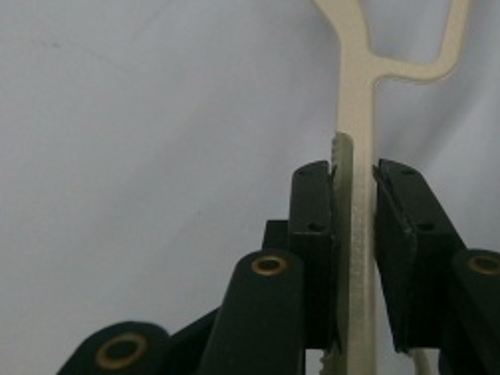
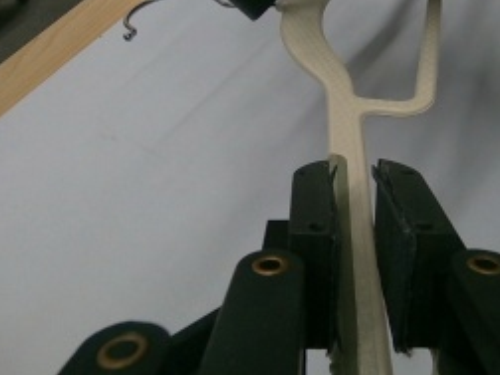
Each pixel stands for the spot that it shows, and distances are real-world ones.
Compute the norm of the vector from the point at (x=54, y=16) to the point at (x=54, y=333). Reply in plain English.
The distance of the point at (x=54, y=16) from the point at (x=54, y=333) is about 159.7cm.
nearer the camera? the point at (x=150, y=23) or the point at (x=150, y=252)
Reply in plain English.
The nearer to the camera, of the point at (x=150, y=23) and the point at (x=150, y=252), is the point at (x=150, y=252).
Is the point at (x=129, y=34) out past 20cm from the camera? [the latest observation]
Yes.
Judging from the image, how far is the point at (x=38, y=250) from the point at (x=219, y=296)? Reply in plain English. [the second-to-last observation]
The vector from the point at (x=38, y=250) to the point at (x=219, y=296) has a length of 7.8cm.
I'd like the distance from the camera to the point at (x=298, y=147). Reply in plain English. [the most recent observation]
The image puts the point at (x=298, y=147) at a depth of 24.3cm.
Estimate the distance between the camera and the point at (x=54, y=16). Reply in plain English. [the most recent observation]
The camera's distance to the point at (x=54, y=16) comes out to 157.3cm.
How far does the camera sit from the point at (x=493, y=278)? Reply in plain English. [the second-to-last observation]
Measured from the camera, the point at (x=493, y=278) is 6.3cm away.
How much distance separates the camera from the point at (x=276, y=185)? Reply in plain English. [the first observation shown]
The z-distance from the camera to the point at (x=276, y=185) is 16.2cm.
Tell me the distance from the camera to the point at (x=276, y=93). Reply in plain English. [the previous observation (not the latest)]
As far as I can tell, the point at (x=276, y=93) is 17.4cm from the camera.
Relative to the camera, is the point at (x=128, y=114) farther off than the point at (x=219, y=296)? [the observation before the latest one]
Yes.
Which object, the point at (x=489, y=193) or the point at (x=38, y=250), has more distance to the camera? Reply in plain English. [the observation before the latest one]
Between the point at (x=489, y=193) and the point at (x=38, y=250), the one lying at greater depth is the point at (x=38, y=250).
